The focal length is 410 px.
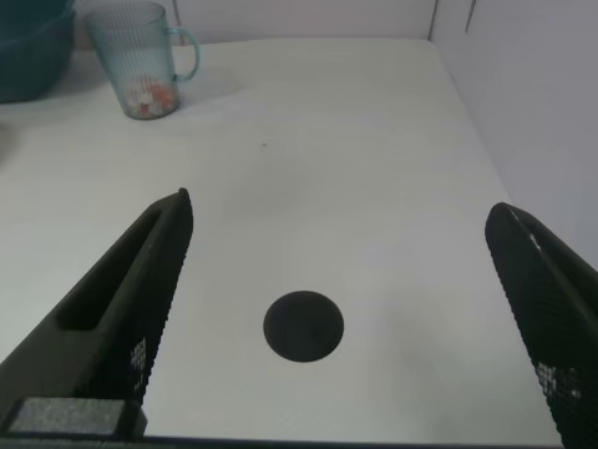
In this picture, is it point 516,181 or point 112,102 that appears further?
point 112,102

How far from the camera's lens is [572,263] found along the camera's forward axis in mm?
90

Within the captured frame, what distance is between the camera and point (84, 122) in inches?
19.32

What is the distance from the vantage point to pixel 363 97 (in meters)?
0.529

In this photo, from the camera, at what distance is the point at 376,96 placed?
0.531 meters

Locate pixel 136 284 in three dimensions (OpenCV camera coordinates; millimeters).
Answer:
(-35, 13, 87)

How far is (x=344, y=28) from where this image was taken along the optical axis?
25.66 inches

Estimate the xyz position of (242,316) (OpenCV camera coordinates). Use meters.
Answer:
(-0.042, 0.069, 0.304)

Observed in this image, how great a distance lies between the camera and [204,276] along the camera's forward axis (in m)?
0.331

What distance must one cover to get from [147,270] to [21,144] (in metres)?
0.477

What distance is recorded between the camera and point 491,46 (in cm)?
44.7

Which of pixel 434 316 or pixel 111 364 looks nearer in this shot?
pixel 111 364

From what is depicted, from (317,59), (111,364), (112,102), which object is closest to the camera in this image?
(111,364)

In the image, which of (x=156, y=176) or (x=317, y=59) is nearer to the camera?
(x=156, y=176)

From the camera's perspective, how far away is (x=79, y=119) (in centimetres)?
49.8

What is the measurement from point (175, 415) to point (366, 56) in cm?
55.3

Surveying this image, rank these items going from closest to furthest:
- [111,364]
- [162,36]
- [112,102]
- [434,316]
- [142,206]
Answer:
[111,364], [434,316], [142,206], [162,36], [112,102]

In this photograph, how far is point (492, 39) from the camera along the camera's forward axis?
44.4 cm

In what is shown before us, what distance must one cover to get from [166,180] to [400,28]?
46.9cm

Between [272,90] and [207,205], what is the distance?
0.228 m

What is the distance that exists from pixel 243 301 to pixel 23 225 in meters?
0.227

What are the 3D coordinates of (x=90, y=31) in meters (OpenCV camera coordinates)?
(-0.214, -0.198, 0.417)

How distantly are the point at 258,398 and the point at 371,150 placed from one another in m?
0.291
